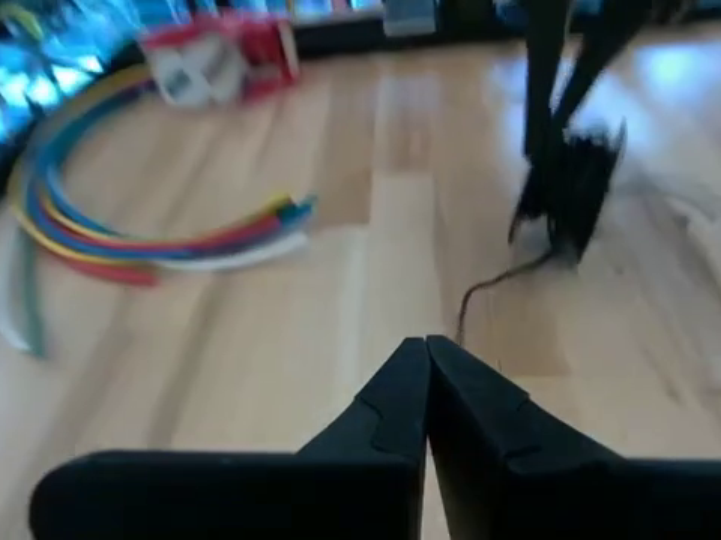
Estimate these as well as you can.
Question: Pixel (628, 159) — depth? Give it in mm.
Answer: It's roughly 305 millimetres from the lens.

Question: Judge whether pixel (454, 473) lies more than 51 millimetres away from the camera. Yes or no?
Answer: Yes

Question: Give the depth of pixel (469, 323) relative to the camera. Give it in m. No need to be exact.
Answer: 0.22 metres.

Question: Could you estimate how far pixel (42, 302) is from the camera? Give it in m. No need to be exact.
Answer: I'd estimate 0.27 metres.

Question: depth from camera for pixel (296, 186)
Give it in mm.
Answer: Depth: 329 millimetres.

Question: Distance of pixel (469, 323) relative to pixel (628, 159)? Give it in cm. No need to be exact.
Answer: Around 17 centimetres, point to point.

